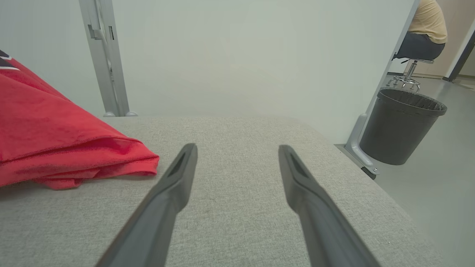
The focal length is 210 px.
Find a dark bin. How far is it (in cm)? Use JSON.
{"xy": [406, 112], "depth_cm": 86.5}
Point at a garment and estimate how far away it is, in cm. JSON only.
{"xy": [37, 140], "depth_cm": 21.3}
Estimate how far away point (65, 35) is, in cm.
54.2
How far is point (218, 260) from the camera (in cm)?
18.3
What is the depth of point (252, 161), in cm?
30.8
